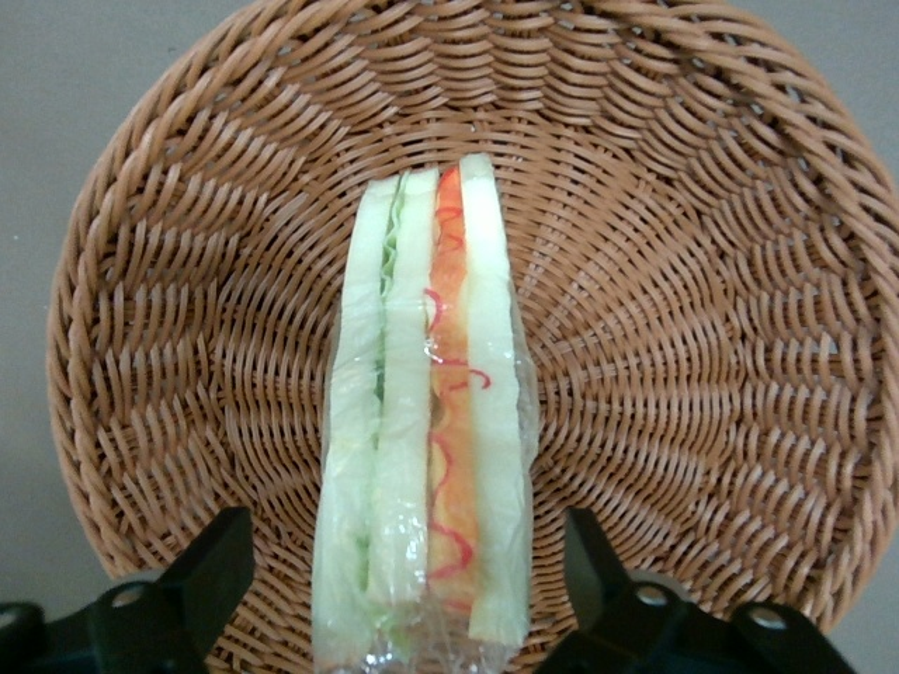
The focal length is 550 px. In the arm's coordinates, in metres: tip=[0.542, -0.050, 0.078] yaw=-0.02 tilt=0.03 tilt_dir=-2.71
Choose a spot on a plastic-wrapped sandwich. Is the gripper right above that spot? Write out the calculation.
Plastic-wrapped sandwich: at (426, 421)
Spot straight below the gripper: (413, 518)
Gap right in the image ~ 0.006 m
Gap up in the image ~ 0.039 m
Image right, in the arm's axes = (cos(yaw), sin(yaw)) = (cos(-0.02), sin(-0.02)) = (1.000, -0.020)
Image up, in the arm's axes = (-sin(yaw), cos(yaw)) = (0.020, 1.000)
Move = gap right * image right + gap up * image up = 0.006 * (1.000, -0.020) + 0.039 * (0.020, 1.000) = (0.007, 0.039) m
New position = tip + move = (0.542, -0.050) + (0.007, 0.039) = (0.549, -0.011) m
Length of the move = sqrt(0.007**2 + 0.039**2) = 0.040 m
Lined up (within 0.02 m)? 0.040 >= 0.02, so no
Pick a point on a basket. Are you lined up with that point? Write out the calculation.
Basket: at (731, 281)
Spot straight below the gripper: (413, 518)
Gap right in the image ~ 0.120 m
Gap up in the image ~ 0.066 m
Image right, in the arm's axes = (cos(yaw), sin(yaw)) = (cos(-0.02), sin(-0.02)) = (1.000, -0.020)
Image up, in the arm's axes = (-sin(yaw), cos(yaw)) = (0.020, 1.000)
Move = gap right * image right + gap up * image up = 0.120 * (1.000, -0.020) + 0.066 * (0.020, 1.000) = (0.121, 0.064) m
New position = tip + move = (0.542, -0.050) + (0.121, 0.064) = (0.663, 0.014) m
Length of the move = sqrt(0.121**2 + 0.064**2) = 0.137 m
Lined up (within 0.02 m)? 0.137 >= 0.02, so no
